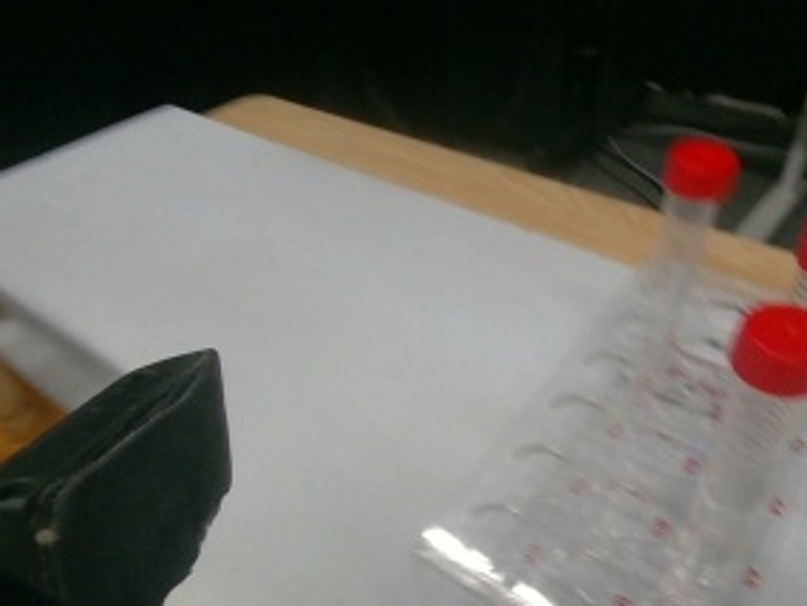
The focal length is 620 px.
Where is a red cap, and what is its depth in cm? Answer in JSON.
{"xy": [788, 344], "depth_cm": 13.1}
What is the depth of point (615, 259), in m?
0.402
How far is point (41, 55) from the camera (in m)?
0.945
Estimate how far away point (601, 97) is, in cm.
153.6
